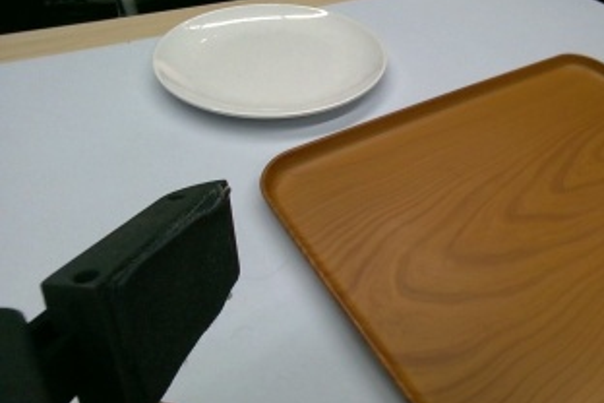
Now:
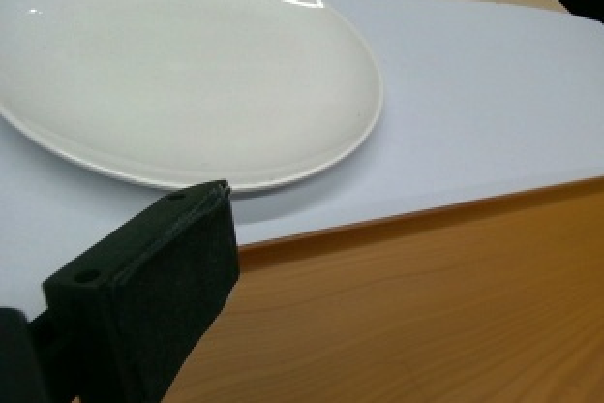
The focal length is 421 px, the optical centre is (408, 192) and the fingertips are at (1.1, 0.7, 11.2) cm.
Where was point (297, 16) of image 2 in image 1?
[315, 23]
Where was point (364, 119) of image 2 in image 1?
[378, 67]
